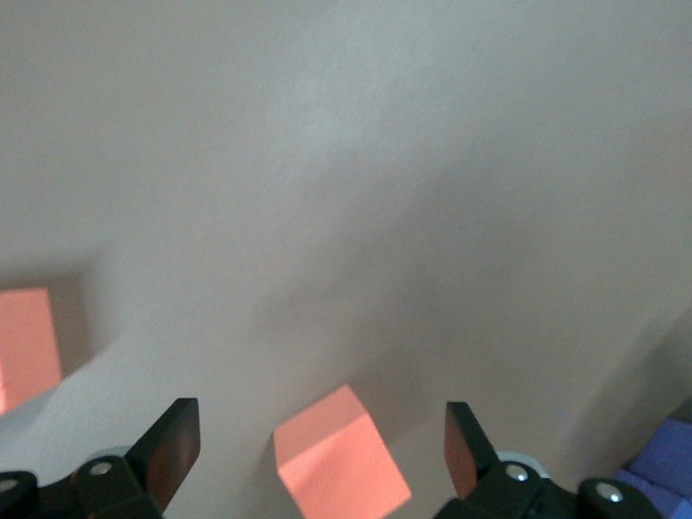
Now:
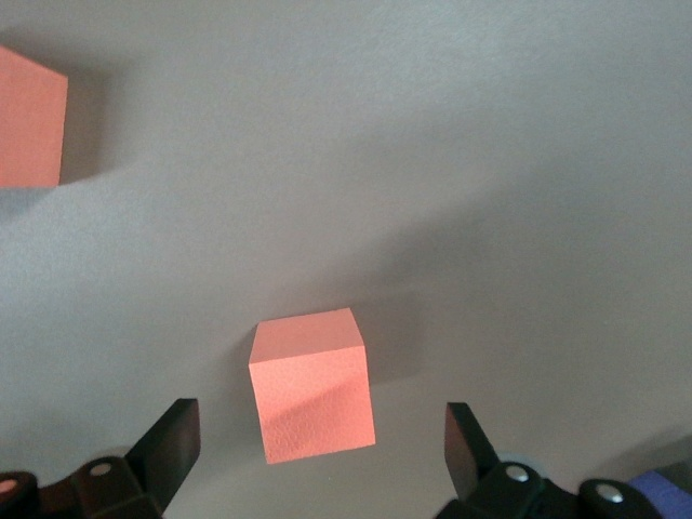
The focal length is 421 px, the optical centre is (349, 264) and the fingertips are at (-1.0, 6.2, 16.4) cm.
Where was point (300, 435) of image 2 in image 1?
[343, 513]
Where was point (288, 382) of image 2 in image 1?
[315, 471]
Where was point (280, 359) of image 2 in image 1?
[302, 453]
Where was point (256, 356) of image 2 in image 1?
[281, 458]
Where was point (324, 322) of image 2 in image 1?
[328, 406]
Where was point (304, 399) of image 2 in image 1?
[334, 481]
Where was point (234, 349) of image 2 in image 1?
[261, 460]
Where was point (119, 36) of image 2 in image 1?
[78, 240]
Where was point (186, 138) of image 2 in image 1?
[158, 299]
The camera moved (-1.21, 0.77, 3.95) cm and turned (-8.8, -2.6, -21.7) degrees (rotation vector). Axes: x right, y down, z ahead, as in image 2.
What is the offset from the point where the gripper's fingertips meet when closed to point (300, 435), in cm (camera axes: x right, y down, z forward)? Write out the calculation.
Match in image 1: (343, 513)
Lens distortion: small, but the parallax is too slight for a reliable depth
Depth ~ 22.0 cm
Right of the camera = (x - centre x) * depth / focal length = (300 - 349) * 22.0 / 421 = -2.6 cm
Down from the camera = (y - centre y) * depth / focal length = (435 - 264) * 22.0 / 421 = 8.9 cm
From the fingertips = (right, down, depth) - fingertips = (-2.6, 8.9, 22.0) - (-1.0, 6.2, 16.4) = (-1.6, 2.7, 5.6) cm
Would the fingertips close on that exact spot? no
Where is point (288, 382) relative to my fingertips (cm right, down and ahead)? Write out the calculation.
Match in image 1: (315, 471)
Lens distortion: small
With the camera's turn undone = (315, 471) rotated by (8.8, 2.6, 21.7) degrees = (277, 375)
Disparity in x = 277 - 288 = -11 px
Pixels from centre = 277 - 349 = -72 px
Depth = (focal length * move right - pixels from centre * move ahead) / disparity = (421 * (-1.21) - (-72) * 3.95) / (-11) = (-509.41 - (-284.4)) / (-11) = -225.01 / (-11) = 20.5 cm
Right of the camera = (x - centre x) * depth / focal length = (288 - 349) * 20.5 / 421 = -3.0 cm
Down from the camera = (y - centre y) * depth / focal length = (382 - 264) * 20.5 / 421 = 5.7 cm
From the fingertips = (right, down, depth) - fingertips = (-3.0, 5.7, 20.5) - (-1.0, 6.2, 16.4) = (-2.0, -0.5, 4.1) cm
Would the fingertips close on that exact spot? no
